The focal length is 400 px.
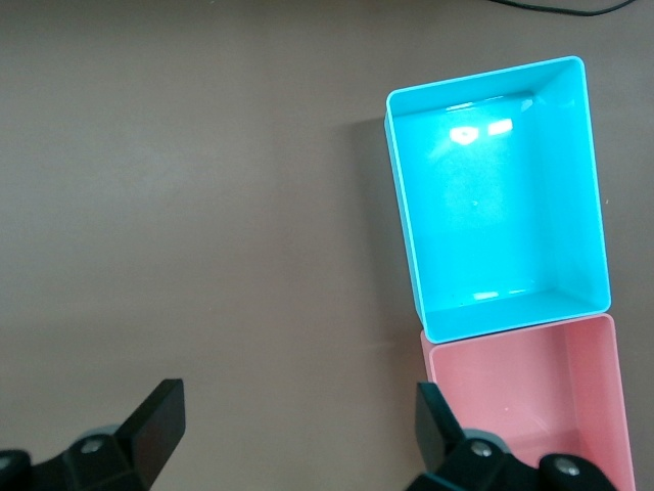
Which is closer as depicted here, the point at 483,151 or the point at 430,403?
the point at 430,403

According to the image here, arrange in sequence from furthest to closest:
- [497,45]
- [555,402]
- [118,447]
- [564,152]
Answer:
1. [555,402]
2. [497,45]
3. [564,152]
4. [118,447]

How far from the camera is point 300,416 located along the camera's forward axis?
24.59 inches

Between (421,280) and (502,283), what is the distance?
123 mm

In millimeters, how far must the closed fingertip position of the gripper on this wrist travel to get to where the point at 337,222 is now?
439

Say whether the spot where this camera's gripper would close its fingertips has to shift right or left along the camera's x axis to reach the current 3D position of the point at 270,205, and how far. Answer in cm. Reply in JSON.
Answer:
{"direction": "left", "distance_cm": 7.7}

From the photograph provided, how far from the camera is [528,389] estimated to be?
613 mm

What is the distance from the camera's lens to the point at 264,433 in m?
0.628

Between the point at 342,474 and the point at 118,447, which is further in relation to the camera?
the point at 342,474

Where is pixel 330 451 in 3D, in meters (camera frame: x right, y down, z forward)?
(0.002, 0.328, 0.631)

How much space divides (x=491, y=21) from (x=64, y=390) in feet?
2.799

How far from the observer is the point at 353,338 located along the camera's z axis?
0.610 meters

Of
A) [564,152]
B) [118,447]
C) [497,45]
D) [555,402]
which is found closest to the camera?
[118,447]

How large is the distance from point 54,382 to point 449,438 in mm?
709

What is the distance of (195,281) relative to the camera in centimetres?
60.3

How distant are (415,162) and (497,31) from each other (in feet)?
0.712

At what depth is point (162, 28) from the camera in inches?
22.15

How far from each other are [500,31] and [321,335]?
20.28 inches

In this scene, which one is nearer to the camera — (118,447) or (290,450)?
(118,447)

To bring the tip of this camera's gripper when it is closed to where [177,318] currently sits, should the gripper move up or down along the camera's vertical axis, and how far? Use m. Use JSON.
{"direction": "down", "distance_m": 0.051}

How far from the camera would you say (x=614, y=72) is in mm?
565

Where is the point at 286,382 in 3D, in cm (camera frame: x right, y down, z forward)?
(-6.7, 21.1, 61.8)

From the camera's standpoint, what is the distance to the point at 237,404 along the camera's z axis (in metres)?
0.623

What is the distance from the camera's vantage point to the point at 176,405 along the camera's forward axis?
143mm

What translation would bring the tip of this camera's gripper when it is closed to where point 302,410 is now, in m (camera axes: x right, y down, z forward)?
(-0.031, 0.199, 0.460)

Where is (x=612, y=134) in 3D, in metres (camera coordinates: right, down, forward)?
(0.415, -0.165, 0.575)

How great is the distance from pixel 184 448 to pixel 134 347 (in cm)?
18.3
